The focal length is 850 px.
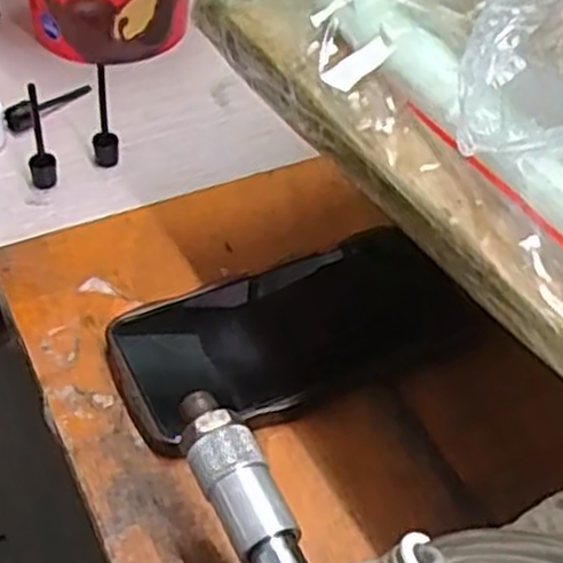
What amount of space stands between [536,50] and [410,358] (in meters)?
0.152

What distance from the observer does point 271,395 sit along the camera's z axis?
0.370 metres

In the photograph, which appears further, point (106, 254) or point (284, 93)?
point (106, 254)

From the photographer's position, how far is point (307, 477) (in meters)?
0.367

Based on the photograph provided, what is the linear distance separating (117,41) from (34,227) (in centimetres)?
16.1

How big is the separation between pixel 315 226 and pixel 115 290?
112mm

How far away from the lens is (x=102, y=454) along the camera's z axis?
1.165 feet

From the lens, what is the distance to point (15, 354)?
1272 millimetres

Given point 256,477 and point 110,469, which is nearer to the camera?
point 256,477

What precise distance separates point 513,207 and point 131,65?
0.372 m

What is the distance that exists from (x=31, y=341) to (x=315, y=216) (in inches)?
6.57

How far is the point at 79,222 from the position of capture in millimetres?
462

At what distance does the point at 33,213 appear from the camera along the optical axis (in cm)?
46.5

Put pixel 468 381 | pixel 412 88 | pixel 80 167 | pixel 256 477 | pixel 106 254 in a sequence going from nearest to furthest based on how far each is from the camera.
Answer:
1. pixel 256 477
2. pixel 412 88
3. pixel 468 381
4. pixel 106 254
5. pixel 80 167

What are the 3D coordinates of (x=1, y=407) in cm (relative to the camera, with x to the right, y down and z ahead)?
(-42.5, 19.2, 125.0)

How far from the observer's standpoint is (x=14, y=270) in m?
0.425

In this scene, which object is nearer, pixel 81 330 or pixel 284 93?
pixel 284 93

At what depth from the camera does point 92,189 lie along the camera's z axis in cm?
47.9

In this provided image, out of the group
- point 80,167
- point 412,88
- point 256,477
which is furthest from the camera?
point 80,167

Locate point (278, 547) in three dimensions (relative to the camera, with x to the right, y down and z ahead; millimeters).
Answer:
(-1, 83, 262)

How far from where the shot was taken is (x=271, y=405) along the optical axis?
368mm

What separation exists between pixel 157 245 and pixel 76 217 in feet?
0.186

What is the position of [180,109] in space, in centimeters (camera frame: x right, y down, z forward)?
(-6.4, -10.7, 53.8)
